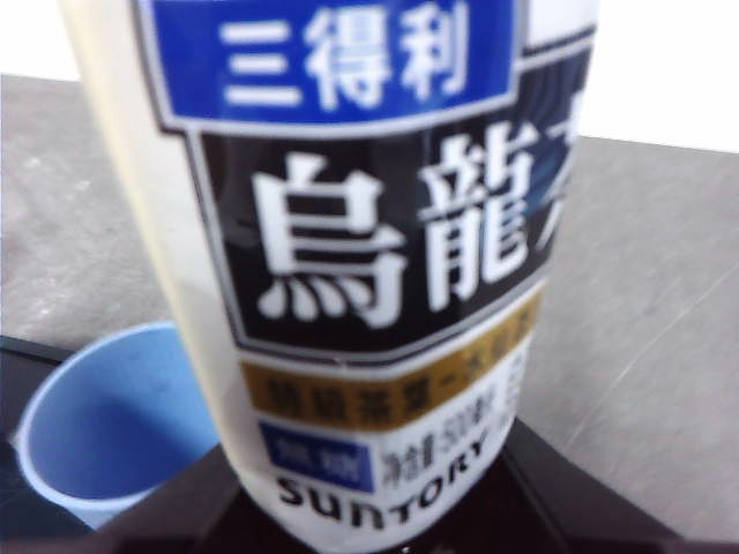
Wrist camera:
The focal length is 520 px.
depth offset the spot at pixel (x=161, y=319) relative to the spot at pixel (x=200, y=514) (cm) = 29.7
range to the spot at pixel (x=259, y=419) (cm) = 6.0
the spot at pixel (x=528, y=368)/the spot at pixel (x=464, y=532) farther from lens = spot at pixel (x=528, y=368)
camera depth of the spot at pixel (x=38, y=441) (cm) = 18.8
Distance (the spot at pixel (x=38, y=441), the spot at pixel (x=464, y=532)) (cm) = 17.5
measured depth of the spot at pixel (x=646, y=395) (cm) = 32.9
